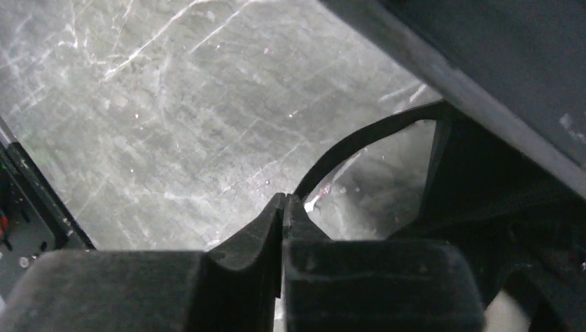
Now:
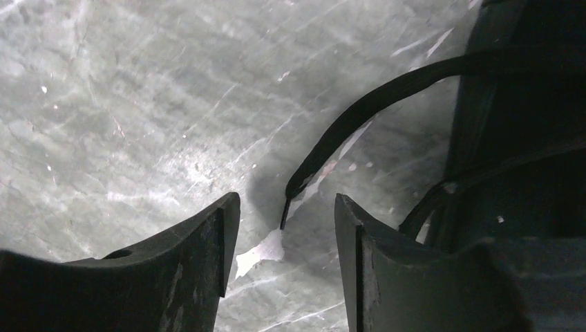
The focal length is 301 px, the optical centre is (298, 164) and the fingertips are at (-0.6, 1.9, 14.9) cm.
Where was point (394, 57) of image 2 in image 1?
[381, 102]
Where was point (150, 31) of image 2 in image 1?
[205, 78]
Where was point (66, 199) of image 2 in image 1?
[139, 194]
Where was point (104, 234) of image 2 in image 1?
[158, 223]
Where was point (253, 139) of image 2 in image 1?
[267, 161]
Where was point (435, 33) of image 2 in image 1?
[416, 83]
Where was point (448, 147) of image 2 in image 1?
[425, 180]
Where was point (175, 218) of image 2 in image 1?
[207, 217]
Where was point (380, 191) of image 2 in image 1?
[365, 213]
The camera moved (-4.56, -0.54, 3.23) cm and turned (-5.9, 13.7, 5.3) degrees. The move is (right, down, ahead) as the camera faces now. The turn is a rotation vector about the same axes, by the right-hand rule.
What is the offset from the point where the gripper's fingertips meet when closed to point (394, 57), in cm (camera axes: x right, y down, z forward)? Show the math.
In image 1: (381, 102)
Lens distortion: small
Corrected for the turn = (381, 102) rotated by (5.9, -13.7, -5.3) degrees = (301, 67)
Disparity in x = 301 − 394 = -93 px
Pixels from centre = 301 − 298 = 3 px
Depth = (focal length × move right − pixels from centre × move ahead) / disparity = (301 × (-4.56) − 3 × 3.23) / (-93) = (-1372.56 − 9.69) / (-93) = -1382.25 / (-93) = 14.9 cm
Right of the camera = (x − centre x) × depth / focal length = (394 − 298) × 14.9 / 301 = 4.8 cm
Down from the camera = (y − centre y) × depth / focal length = (57 − 164) × 14.9 / 301 = -5.3 cm
From the fingertips = (right, down, depth) − fingertips = (4.8, -5.3, 14.9) − (-0.6, 1.9, 14.9) = (5.4, -7.2, 0.0) cm
Between the fingers? no
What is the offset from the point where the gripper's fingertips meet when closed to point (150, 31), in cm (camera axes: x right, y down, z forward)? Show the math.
In image 1: (205, 78)
Lens distortion: small
Corrected for the turn = (205, 78) rotated by (5.9, -13.7, -5.3) degrees = (102, 45)
Disparity in x = 102 − 150 = -48 px
Pixels from centre = 102 − 298 = -196 px
Depth = (focal length × move right − pixels from centre × move ahead) / disparity = (301 × (-4.56) − (-196) × 3.23) / (-48) = (-1372.56 − (-633.08)) / (-48) = -739.48 / (-48) = 15.4 cm
Right of the camera = (x − centre x) × depth / focal length = (150 − 298) × 15.4 / 301 = -7.6 cm
Down from the camera = (y − centre y) × depth / focal length = (31 − 164) × 15.4 / 301 = -6.8 cm
From the fingertips = (right, down, depth) − fingertips = (-7.6, -6.8, 15.4) − (-0.6, 1.9, 14.9) = (-7.0, -8.7, 0.5) cm
Between the fingers? no
